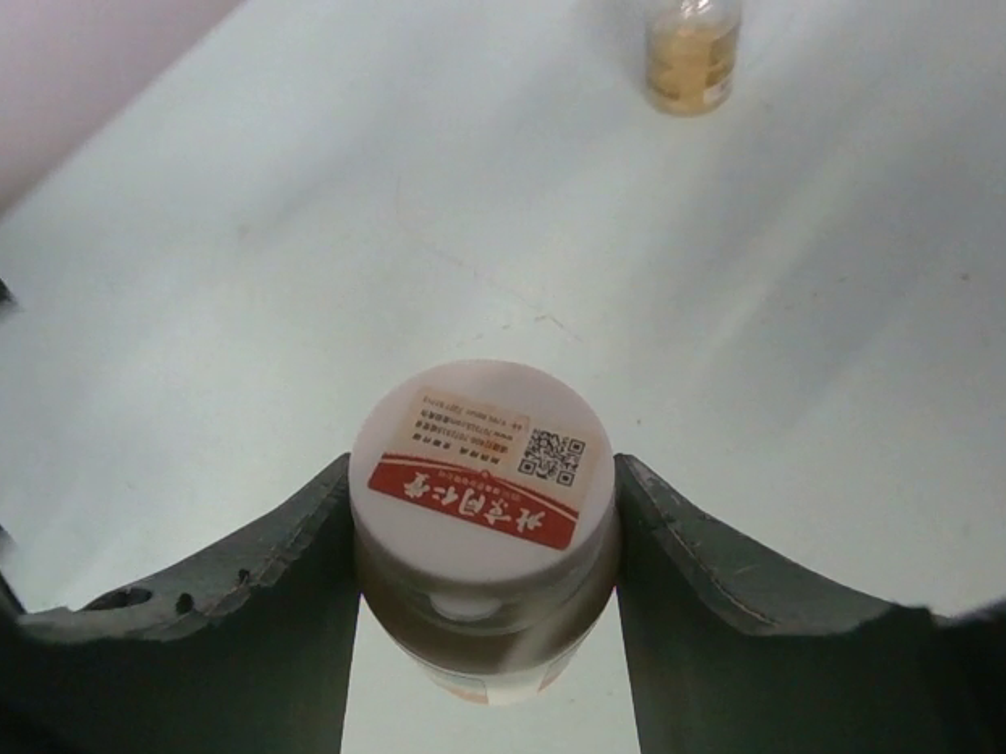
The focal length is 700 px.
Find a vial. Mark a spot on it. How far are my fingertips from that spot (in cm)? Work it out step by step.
Where the fingertips would meet: at (490, 471), depth ≈ 14.9 cm
Vial: at (689, 57), depth ≈ 37.7 cm
Ahead = object depth - fingertip depth = 37.7 - 14.9 = 22.8 cm
Right of the fingertips ≈ 10.8 cm
Down from the fingertips ≈ -19.9 cm
Distance = √(ahead² + right² + down²) = √(22.8² + 10.8² + (-19.9)²) = 32.1 cm
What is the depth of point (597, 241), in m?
0.394
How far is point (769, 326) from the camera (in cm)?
35.6
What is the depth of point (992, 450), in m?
0.313
